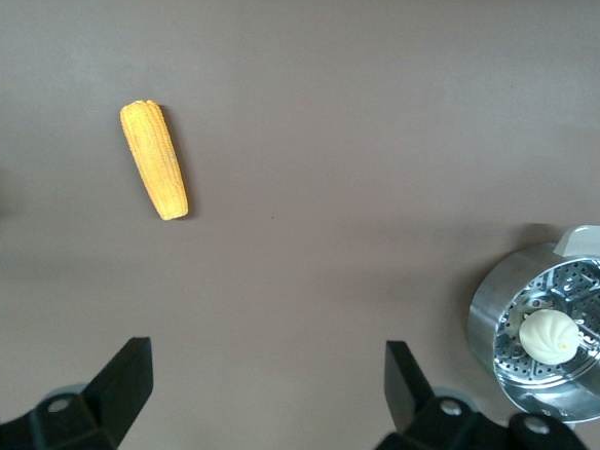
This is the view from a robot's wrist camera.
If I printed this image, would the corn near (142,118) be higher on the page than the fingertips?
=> yes
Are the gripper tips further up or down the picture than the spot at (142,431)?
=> up
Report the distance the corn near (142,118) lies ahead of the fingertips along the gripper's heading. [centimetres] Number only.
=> 34.3
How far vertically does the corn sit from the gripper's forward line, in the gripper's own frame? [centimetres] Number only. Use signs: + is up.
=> 12.8
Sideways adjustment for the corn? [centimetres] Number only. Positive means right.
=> -17.8
